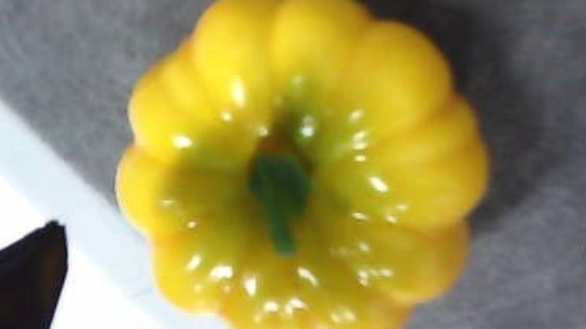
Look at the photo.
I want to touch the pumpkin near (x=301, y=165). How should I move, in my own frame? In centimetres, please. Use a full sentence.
In the tool frame, the pumpkin near (x=301, y=165) is offset from the fingertips by 0.6 centimetres to the left, 0.2 centimetres up and 2.3 centimetres forward.

